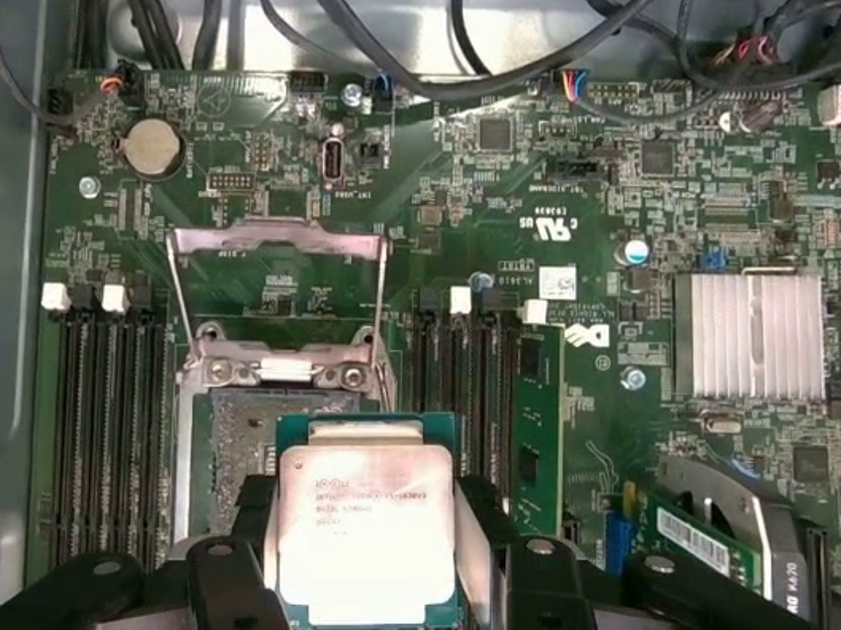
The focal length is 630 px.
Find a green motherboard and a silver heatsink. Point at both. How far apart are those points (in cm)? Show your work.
Green motherboard: at (504, 204), depth ≈ 22.5 cm
Silver heatsink: at (749, 328), depth ≈ 20.8 cm
Offset in the image plane ≈ 8.8 cm
Depth offset = 22.5 − 20.8 = 1.7 cm
Distance = √(offset in the image plane² + depth offset²) = √(8.8² + 1.7²) = 9.0 cm
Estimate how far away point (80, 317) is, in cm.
21.8
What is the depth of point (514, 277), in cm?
22.3
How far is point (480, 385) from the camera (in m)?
0.22
